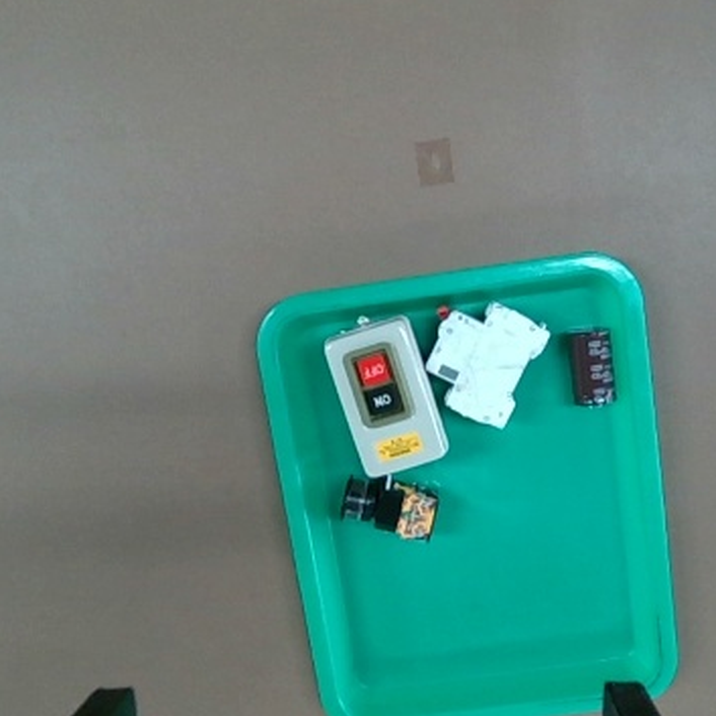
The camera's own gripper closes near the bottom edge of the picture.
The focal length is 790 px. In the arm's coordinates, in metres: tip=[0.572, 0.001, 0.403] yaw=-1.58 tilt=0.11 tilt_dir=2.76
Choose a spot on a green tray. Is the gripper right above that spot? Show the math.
Green tray: pixel (532, 601)
Where the gripper would land: (429, 394)
Error right in the picture ≈ 0.073 m
Error up in the picture ≈ -0.167 m
Picture right, in the arm's axes = (cos(yaw), sin(yaw)) = (cos(-1.58), sin(-1.58)) = (-0.009, -1.000)
Picture up, in the arm's axes = (-sin(yaw), cos(yaw)) = (1.000, -0.009)
Move = error right × picture right + error up × picture up = 0.073 × (-0.009, -1.000) + (-0.167) × (1.000, -0.009) = (-0.168, -0.071) m
Target = tip + move = (0.572, 0.001) + (-0.168, -0.071) = (0.404, -0.070) m
Length of the move = √((-0.168)² + (-0.071)²) = 0.182 m
Lined up (within 0.02 m)? 0.182 ≥ 0.02, so no
